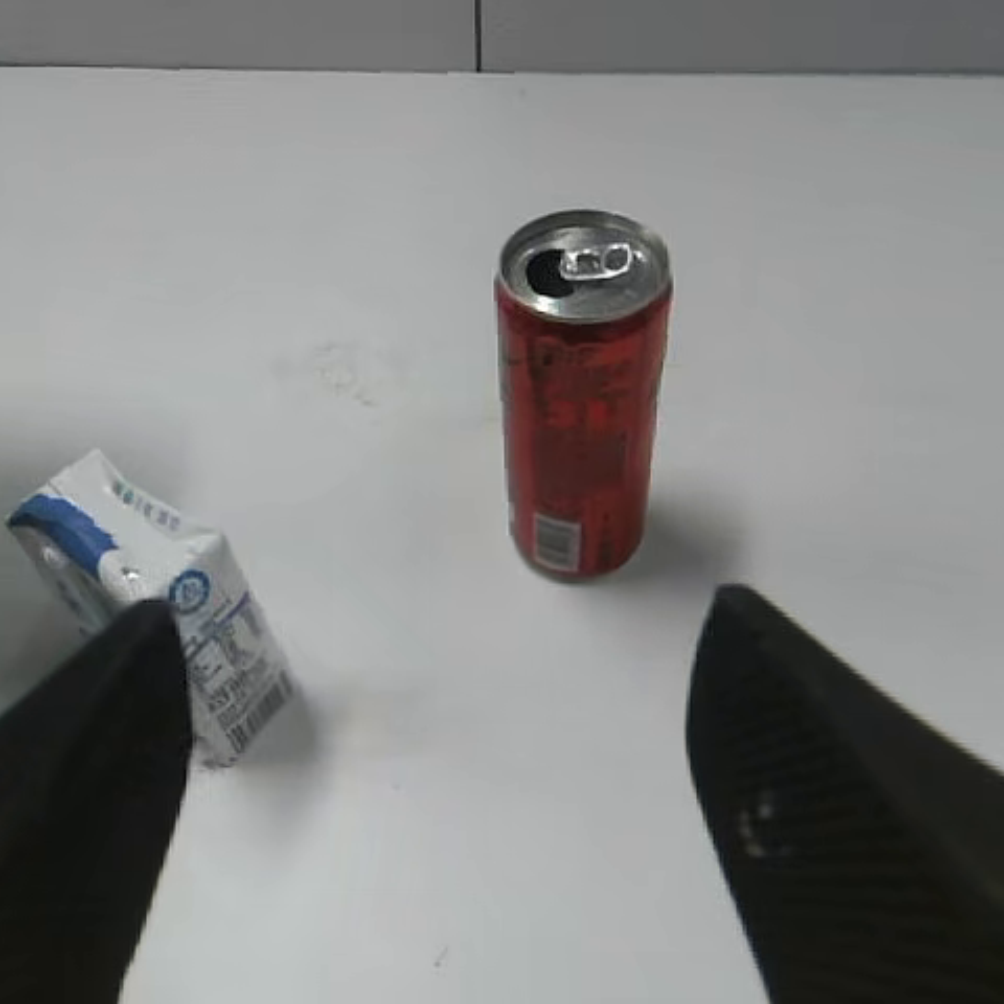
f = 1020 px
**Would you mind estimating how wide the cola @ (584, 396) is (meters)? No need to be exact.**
That'd be about 0.05 m.

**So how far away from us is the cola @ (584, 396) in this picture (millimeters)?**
It's roughly 328 mm from the lens.

